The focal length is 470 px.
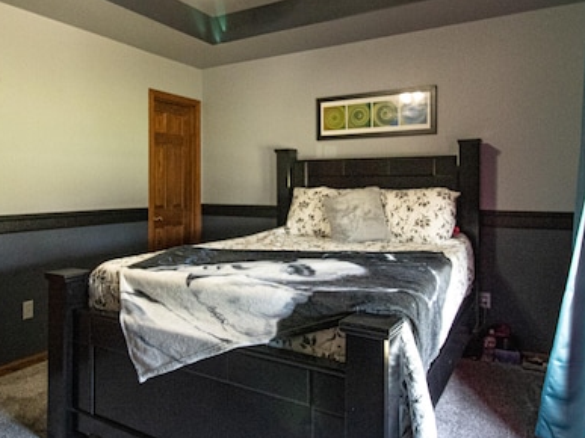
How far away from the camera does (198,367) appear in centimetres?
176

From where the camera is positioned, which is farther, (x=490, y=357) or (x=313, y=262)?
(x=490, y=357)

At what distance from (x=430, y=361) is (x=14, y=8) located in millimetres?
3230

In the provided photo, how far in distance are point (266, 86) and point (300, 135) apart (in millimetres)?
586

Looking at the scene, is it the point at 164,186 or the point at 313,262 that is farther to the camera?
the point at 164,186

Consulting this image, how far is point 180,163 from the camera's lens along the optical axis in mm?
4551

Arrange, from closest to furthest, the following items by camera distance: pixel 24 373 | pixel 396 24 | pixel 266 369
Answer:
pixel 266 369, pixel 24 373, pixel 396 24

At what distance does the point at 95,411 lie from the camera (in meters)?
2.04

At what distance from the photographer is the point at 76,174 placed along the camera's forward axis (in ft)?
11.3

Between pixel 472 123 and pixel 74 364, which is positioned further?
pixel 472 123

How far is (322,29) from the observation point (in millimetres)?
3595

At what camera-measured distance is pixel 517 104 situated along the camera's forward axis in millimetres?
3480

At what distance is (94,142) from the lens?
357 centimetres

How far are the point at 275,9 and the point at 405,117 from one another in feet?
4.40

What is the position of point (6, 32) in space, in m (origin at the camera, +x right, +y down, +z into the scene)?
(-1.90, -1.24, 2.85)

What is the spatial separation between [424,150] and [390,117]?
380mm

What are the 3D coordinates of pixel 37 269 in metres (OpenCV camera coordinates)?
(-1.80, 0.35, 3.14)

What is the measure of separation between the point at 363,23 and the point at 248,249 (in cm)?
199

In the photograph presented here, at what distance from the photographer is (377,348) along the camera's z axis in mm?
1375

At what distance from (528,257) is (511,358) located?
2.33 feet

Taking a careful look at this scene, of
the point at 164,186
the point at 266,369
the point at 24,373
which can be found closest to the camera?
the point at 266,369

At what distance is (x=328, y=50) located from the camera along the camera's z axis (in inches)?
160

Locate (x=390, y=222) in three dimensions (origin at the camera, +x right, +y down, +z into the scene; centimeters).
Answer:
(68, 2, 340)
